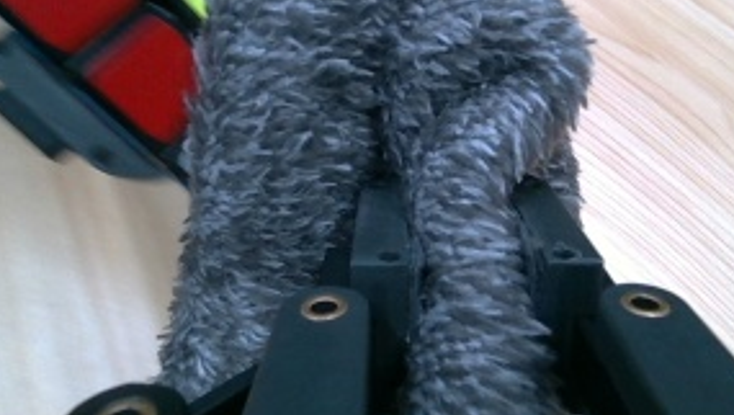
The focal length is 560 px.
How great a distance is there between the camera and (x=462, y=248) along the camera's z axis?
8.2cm

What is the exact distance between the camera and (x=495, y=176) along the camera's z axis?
0.09 meters

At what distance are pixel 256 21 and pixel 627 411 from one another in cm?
7.5

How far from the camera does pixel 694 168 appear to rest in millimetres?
228

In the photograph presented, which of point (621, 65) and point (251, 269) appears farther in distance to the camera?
point (621, 65)

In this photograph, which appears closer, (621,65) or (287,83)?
(287,83)

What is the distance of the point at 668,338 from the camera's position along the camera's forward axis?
6.2cm

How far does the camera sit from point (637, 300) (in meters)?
0.07

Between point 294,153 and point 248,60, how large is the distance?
1.6 cm

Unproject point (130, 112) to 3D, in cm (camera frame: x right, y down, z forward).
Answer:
(-4.9, -2.0, 11.8)

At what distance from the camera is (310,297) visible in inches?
2.86

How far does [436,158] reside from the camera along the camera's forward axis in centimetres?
8.8

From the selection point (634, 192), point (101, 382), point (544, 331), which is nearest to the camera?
point (544, 331)

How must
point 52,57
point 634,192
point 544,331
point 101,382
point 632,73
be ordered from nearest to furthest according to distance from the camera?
point 544,331
point 52,57
point 101,382
point 634,192
point 632,73

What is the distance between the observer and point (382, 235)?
0.271ft

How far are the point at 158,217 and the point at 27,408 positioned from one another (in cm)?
7.6

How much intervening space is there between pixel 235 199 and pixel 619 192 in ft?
0.59

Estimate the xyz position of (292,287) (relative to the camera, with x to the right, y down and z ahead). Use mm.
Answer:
(-12, 13, 95)

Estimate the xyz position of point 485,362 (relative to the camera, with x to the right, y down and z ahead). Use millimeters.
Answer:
(16, 21, 75)

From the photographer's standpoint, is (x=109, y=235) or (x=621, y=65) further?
(x=621, y=65)

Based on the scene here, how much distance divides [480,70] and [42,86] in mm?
83

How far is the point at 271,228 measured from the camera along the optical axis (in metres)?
0.09
